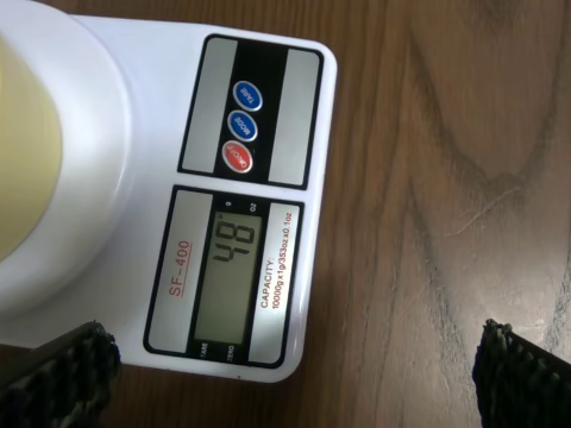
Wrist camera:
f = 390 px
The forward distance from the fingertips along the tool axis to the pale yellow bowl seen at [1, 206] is thirty-four millimetres.
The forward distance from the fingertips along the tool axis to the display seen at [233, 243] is sixty-eight millimetres.
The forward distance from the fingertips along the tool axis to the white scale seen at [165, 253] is sixty-four millimetres.
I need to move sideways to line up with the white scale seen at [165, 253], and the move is fifty-four millimetres to the left.
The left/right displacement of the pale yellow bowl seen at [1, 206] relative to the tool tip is ninety millimetres to the left.
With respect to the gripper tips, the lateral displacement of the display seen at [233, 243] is twenty-six millimetres to the left.
